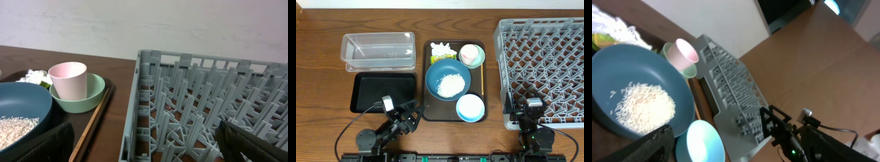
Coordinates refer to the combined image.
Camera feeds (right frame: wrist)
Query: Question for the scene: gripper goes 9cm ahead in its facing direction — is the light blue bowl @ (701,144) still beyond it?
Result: yes
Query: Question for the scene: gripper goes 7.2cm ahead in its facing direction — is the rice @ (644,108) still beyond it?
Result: yes
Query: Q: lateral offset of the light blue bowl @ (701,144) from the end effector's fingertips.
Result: 8.7cm left
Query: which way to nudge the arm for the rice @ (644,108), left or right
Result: left
